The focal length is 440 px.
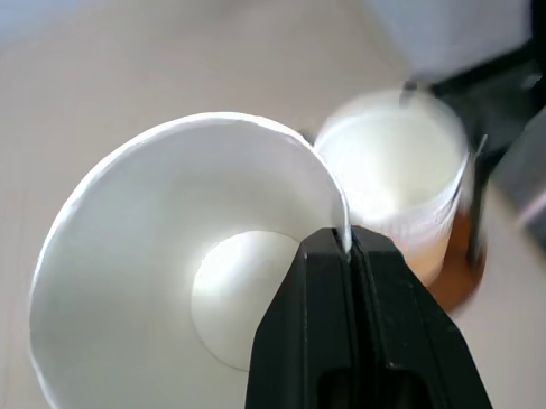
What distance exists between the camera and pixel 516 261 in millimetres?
265

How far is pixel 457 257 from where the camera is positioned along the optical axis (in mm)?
270

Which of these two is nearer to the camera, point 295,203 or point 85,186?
point 85,186

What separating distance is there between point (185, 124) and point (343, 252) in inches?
1.65

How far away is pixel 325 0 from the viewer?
449 mm

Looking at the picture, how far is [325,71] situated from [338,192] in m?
0.334

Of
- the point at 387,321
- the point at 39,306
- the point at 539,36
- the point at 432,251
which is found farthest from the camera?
the point at 539,36

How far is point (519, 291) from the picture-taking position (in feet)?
0.843

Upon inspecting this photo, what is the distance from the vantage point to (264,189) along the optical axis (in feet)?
0.420

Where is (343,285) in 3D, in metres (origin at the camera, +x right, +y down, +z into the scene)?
(0.011, 0.013, 0.071)

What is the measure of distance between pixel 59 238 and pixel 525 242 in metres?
0.269

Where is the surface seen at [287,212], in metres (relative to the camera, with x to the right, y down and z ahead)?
(0.005, 0.002, 0.135)

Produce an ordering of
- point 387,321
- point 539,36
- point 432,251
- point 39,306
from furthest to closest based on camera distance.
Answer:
point 539,36, point 432,251, point 39,306, point 387,321

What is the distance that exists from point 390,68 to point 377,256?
33.8 cm

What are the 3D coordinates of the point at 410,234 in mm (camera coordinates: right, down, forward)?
(65, 14, 207)

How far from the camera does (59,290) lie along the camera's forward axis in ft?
0.311

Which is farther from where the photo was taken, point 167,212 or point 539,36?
point 539,36

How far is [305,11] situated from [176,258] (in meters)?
0.381

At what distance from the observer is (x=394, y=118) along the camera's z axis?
0.723 ft

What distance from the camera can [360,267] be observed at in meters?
0.074

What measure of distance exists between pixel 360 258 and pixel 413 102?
161mm

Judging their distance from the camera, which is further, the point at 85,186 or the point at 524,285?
the point at 524,285

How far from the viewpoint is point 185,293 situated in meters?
0.149
